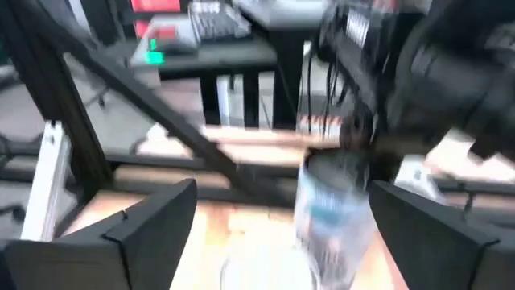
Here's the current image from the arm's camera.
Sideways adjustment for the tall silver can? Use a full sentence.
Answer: The lateral offset of the tall silver can from the gripper fingertips is 3.3 centimetres right.
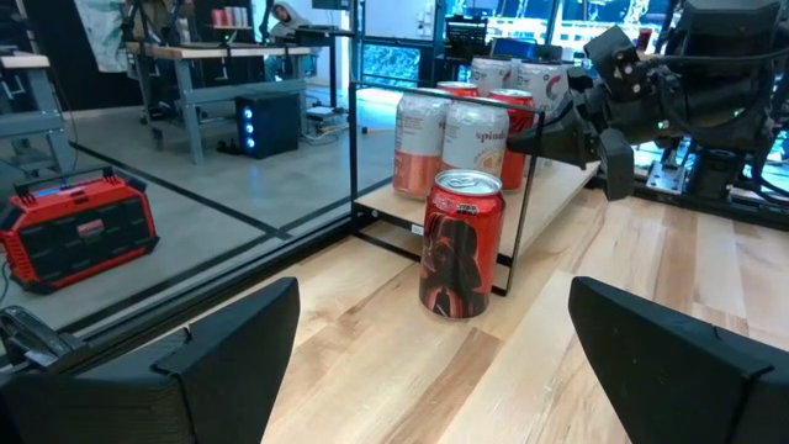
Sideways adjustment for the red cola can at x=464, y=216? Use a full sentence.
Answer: The lateral offset of the red cola can at x=464, y=216 from the gripper fingertips is 3.8 centimetres right.
